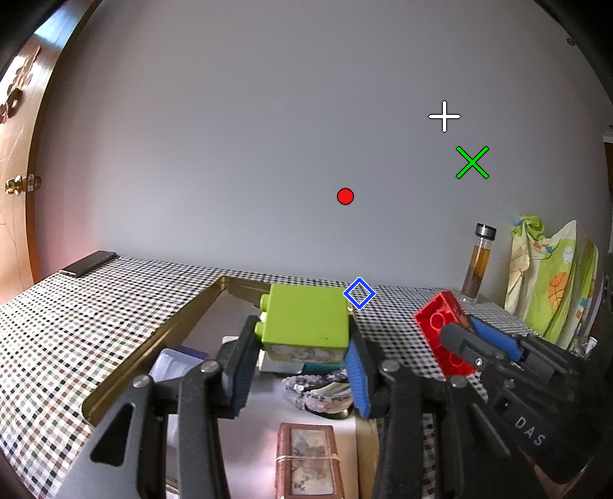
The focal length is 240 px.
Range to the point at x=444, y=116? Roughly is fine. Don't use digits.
forty-six centimetres

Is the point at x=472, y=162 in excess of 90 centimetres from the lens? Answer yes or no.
no

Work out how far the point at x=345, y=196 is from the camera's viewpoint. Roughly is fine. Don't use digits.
fifty-one centimetres

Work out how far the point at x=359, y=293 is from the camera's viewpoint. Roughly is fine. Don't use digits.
fifty centimetres

